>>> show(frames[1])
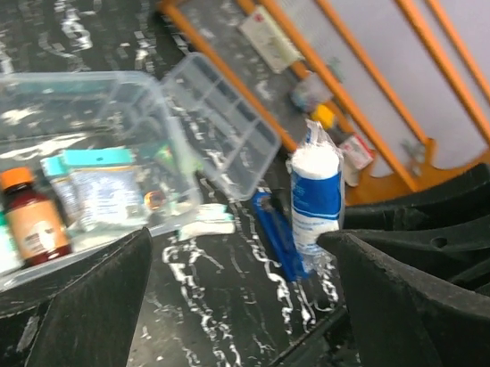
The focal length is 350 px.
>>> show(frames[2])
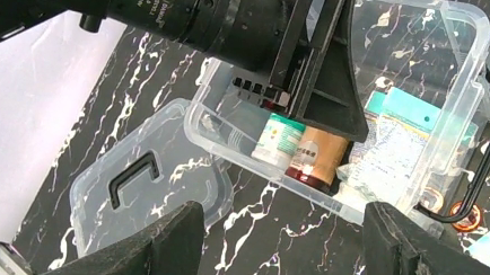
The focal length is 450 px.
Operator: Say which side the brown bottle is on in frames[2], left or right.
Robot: right
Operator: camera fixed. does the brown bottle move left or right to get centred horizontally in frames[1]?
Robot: right
